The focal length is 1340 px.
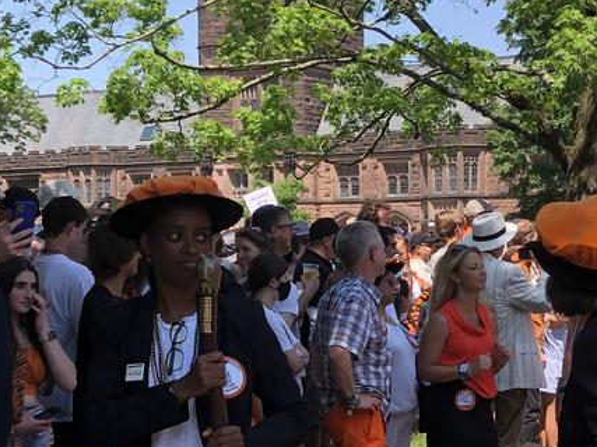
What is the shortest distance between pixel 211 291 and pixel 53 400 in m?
3.38

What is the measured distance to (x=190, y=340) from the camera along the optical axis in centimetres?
429

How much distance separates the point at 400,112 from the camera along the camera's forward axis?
1912 cm

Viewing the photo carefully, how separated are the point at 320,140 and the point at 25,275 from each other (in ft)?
44.3

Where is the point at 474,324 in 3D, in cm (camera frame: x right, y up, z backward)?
(102, -58, -770)

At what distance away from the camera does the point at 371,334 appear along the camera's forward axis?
7713mm

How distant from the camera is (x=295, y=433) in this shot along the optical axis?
13.9ft

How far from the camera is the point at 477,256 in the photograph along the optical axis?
755 cm

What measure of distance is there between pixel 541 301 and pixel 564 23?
7540 mm

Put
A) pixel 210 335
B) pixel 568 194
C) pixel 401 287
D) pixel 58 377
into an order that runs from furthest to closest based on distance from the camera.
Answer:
pixel 568 194 → pixel 401 287 → pixel 58 377 → pixel 210 335

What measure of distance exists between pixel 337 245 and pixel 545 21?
10.7 metres

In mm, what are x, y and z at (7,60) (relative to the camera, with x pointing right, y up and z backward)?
(-3756, 2127, -17747)

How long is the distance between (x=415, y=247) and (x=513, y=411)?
665cm

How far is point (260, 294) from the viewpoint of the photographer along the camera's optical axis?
27.2 feet

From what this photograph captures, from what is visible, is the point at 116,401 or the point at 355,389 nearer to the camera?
the point at 116,401

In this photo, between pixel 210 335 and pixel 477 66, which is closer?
pixel 210 335

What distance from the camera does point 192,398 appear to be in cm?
413

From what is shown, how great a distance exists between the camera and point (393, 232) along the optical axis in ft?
40.5

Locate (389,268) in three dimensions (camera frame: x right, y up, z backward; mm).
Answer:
(670, -332, -9822)

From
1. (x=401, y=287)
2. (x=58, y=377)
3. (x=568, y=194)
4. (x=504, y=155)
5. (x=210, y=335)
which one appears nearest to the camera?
(x=210, y=335)

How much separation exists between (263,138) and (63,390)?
12100 mm

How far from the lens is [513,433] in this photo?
926cm

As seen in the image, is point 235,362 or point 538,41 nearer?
point 235,362
